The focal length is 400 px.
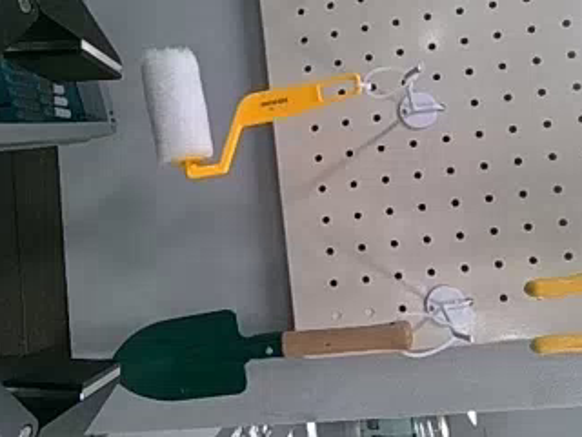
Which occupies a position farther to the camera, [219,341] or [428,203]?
[428,203]

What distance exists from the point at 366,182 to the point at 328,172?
0.037 meters

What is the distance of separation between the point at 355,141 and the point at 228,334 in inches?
7.96

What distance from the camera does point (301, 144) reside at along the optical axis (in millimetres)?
371

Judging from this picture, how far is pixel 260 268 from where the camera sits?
40.5 cm

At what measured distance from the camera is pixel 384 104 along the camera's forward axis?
35.8 cm

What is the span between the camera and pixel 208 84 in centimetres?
42.8

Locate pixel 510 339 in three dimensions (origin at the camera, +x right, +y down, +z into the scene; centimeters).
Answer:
(18.8, 10.4, 32.6)

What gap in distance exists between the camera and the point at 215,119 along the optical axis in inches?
16.69

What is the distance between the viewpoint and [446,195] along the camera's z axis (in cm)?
34.2

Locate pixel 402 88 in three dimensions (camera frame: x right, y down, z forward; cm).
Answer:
(10.3, -12.0, 35.6)

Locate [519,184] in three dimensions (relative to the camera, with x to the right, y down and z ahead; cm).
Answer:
(19.9, -2.9, 33.1)

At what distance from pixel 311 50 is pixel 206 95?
0.126 m

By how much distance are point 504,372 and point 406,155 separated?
0.221 m

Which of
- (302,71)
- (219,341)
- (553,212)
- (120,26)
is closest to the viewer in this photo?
(219,341)

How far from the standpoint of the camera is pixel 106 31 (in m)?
0.458

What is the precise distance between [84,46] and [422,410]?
38.6 cm

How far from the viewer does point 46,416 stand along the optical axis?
104 mm

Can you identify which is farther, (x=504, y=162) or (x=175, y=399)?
(x=504, y=162)

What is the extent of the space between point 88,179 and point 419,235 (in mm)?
361

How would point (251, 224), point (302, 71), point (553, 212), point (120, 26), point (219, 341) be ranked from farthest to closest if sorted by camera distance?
1. point (120, 26)
2. point (251, 224)
3. point (302, 71)
4. point (553, 212)
5. point (219, 341)

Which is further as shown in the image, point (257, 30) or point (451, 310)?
point (257, 30)

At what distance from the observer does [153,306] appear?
42.5 centimetres
